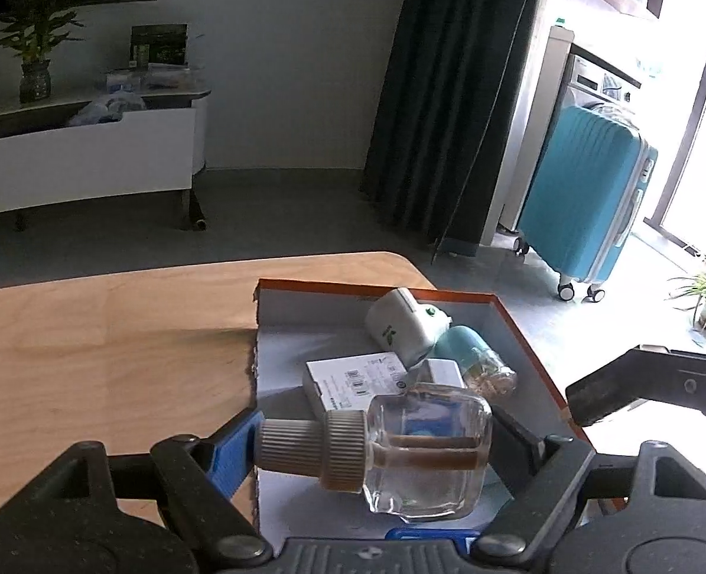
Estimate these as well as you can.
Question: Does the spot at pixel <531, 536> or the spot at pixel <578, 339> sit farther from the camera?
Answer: the spot at pixel <578, 339>

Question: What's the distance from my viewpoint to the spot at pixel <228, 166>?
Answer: 155.9 centimetres

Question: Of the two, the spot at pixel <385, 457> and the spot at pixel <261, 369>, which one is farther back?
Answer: the spot at pixel <261, 369>

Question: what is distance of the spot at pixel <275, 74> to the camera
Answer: 140.0 centimetres

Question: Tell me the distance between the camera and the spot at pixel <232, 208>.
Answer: 142.4 centimetres

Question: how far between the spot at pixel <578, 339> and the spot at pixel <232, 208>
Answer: 114.9 centimetres

